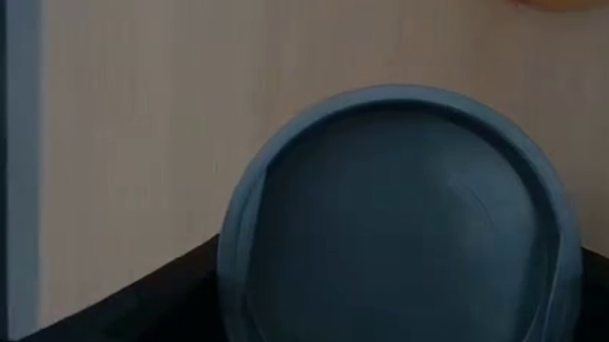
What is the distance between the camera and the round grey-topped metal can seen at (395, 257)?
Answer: 3.5 in.
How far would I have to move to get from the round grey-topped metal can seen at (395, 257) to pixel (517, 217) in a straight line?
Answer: 0.9 in.
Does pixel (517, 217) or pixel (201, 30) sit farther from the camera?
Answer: Pixel (201, 30).
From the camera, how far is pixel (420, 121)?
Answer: 3.4 in.
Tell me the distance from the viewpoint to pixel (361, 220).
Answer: 3.5 in.
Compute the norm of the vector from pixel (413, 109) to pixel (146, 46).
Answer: 3.6 in.
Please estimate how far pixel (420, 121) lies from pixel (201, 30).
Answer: 3.1 in.
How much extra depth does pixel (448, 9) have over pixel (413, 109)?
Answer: 1.2 in.
